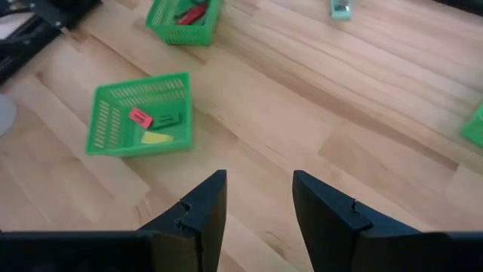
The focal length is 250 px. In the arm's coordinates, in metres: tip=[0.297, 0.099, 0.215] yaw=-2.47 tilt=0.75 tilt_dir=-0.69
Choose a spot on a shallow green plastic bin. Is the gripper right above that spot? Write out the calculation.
Shallow green plastic bin: pixel (158, 94)
Going straight down, the gripper lands at: (280, 215)
Offset right in the picture ≈ -0.181 m
Offset up in the picture ≈ 0.186 m
Picture right, in the arm's axes = (cos(yaw), sin(yaw)) = (cos(-2.47), sin(-2.47)) = (-0.783, -0.622)
Picture up, in the arm's axes = (-sin(yaw), cos(yaw)) = (0.622, -0.783)
Move = offset right · picture right + offset up · picture up = -0.181 · (-0.783, -0.622) + 0.186 · (0.622, -0.783) = (0.257, -0.033) m
Target = tip + move = (0.297, 0.099) + (0.257, -0.033) = (0.554, 0.066) m
Distance to move = √(0.257² + (-0.033)²) = 0.259 m
Lined up (within 0.02 m)? 0.259 ≥ 0.02, so no
